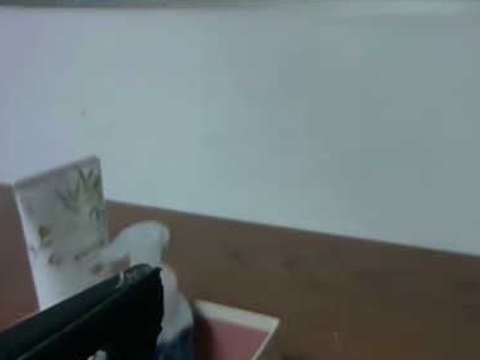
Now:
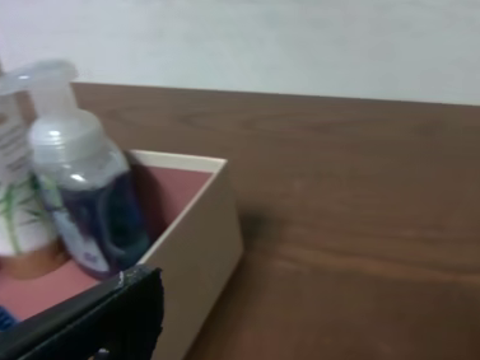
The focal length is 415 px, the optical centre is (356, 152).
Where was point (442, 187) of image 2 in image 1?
[479, 354]
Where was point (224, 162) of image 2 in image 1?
[278, 322]
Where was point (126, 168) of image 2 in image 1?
[191, 322]
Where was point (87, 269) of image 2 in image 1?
out of view
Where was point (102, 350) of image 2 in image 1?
on the gripper
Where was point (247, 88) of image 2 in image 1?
[293, 226]
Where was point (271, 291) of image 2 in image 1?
out of view
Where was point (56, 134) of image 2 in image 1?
hidden
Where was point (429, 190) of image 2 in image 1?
[466, 356]
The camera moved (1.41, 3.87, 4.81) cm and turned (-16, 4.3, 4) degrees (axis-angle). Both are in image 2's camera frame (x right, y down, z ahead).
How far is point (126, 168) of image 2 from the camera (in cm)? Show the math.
Same point in image 1: (191, 322)
Lens distortion: small
With the camera's turn undone = (191, 322) rotated by (16, -4.3, -4) degrees = (176, 212)
Parallax in x = 176 − 126 = 50 px
Pixels from centre = 176 − 356 = -180 px
Depth = (focal length × move right − pixels from centre × move ahead) ÷ parallax = (415 × 1.41 − (-180) × 4.81) ÷ 50 = (585.15 − (-865.8)) ÷ 50 = 1450.95 ÷ 50 = 29.0 cm
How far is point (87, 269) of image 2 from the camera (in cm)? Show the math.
Same point in image 1: out of view, so can't triangulate
Depth by eye ≈ 30.7 cm
